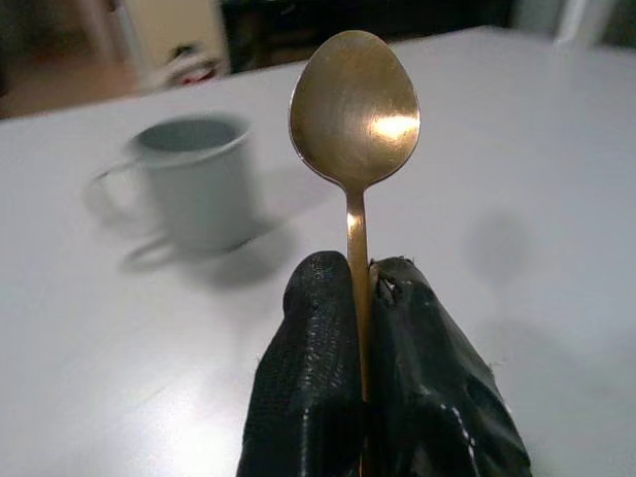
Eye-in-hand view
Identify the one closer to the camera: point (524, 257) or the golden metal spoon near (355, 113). The golden metal spoon near (355, 113).
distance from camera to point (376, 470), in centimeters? Approx. 6.8 centimeters.
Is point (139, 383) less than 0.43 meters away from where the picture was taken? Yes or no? Yes.
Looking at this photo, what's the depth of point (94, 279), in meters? Approx. 0.292 meters.
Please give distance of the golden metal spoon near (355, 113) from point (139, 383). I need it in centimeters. Approx. 18.5 centimeters.
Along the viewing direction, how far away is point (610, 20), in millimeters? Approx. 885 millimeters.
